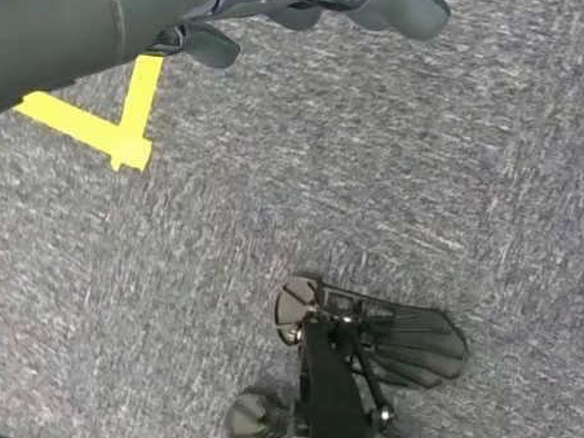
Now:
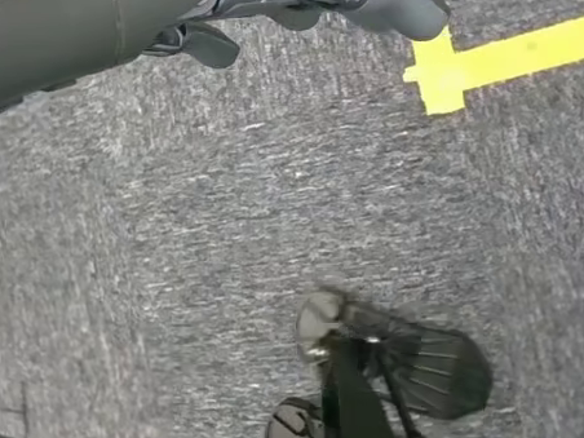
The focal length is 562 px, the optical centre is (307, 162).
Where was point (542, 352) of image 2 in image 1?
[516, 327]
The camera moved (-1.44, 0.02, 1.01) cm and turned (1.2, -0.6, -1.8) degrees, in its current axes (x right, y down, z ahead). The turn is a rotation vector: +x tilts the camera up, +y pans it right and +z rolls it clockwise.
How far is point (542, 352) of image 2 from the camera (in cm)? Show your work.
Match in image 1: (516, 327)
Lens distortion: small
With the camera's turn undone = (516, 327) rotated by (-1.2, 0.6, 1.8) degrees = (519, 347)
Disparity in x = 519 - 542 = -23 px
Pixels from centre = 519 - 307 = 212 px
Depth = (focal length * move right - pixels from centre * move ahead) / disparity = (562 * (-1.44) - 212 * 1.01) / (-23) = (-809.28 - 214.12) / (-23) = -1023.4 / (-23) = 44.5 cm
